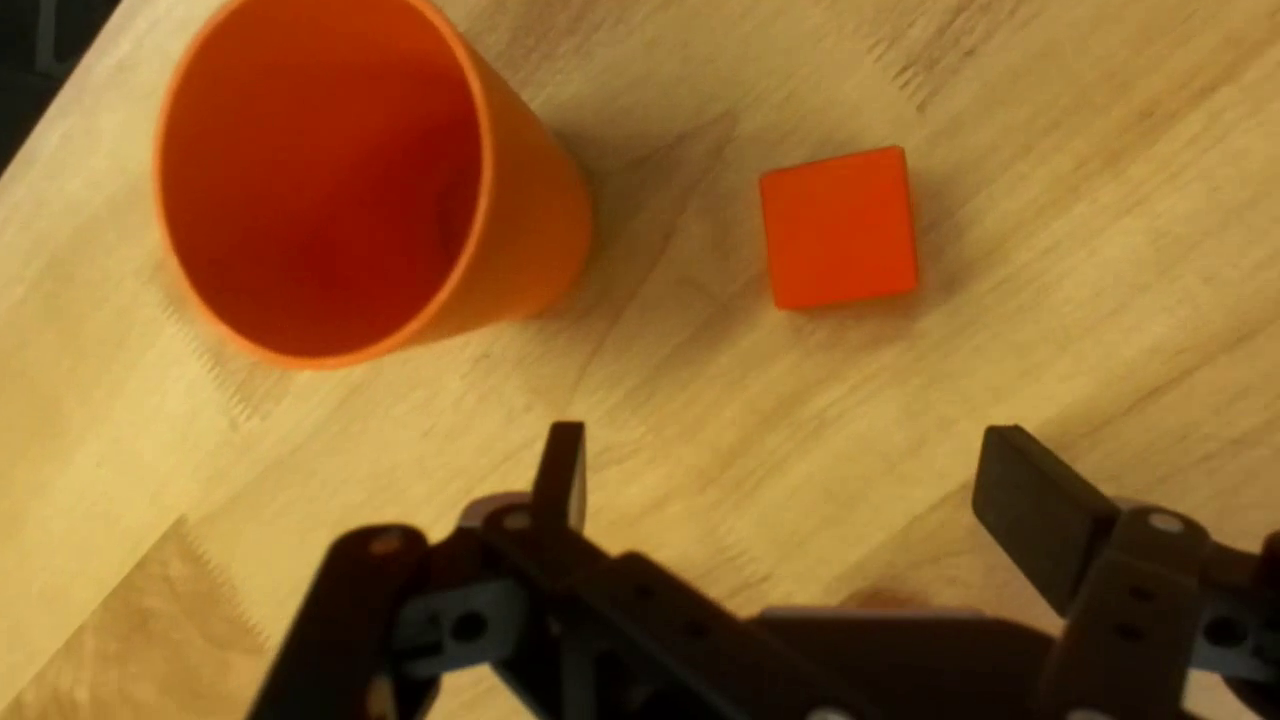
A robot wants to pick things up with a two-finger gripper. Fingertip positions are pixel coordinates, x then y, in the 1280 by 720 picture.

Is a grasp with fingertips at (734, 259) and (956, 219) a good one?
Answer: Yes

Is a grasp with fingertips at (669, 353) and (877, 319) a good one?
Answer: No

